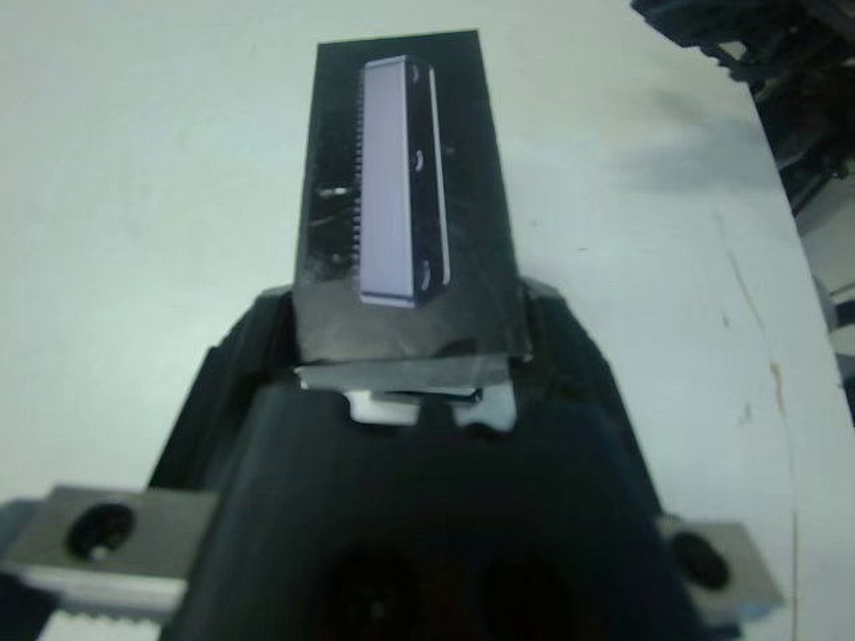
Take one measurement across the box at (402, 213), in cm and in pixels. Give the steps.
Actual span ~ 5.4 cm
Opposite edges: (301, 220), (506, 207)
Span in pixels = sqrt((506 - 301)**2 + (220 - 207)**2) = 205 px
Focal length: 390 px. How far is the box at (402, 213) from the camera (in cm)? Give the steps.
Distance = focal length * actual span / span in pixels = 390 * 5.4 / 205 = 10.3 cm
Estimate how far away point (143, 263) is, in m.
0.214
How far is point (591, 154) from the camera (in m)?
0.273
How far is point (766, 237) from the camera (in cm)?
25.2
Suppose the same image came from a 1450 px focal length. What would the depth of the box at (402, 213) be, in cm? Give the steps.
Distance = focal length * actual span / span in pixels = 1450 * 5.4 / 205 = 38.2 cm
